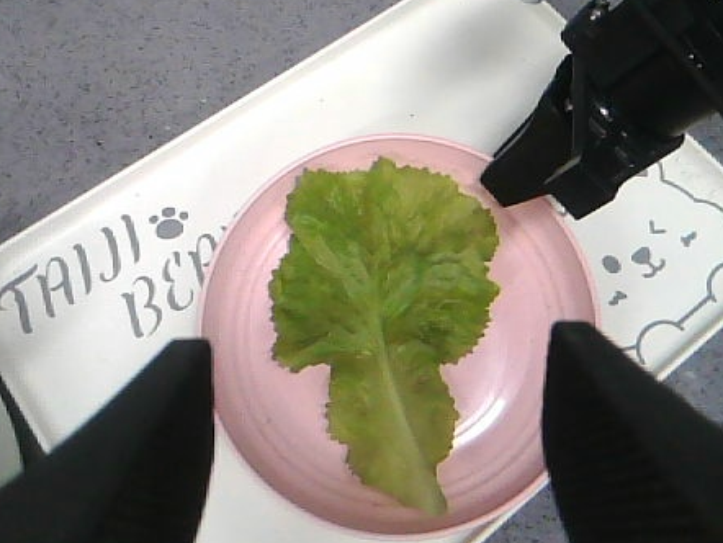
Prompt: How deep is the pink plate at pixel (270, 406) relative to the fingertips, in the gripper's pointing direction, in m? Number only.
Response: 0.239

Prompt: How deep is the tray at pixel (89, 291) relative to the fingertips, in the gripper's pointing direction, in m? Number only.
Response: 0.280

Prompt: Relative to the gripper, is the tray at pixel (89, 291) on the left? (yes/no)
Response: Yes.

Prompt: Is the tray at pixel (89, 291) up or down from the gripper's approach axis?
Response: down

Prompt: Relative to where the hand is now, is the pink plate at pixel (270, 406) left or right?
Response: left

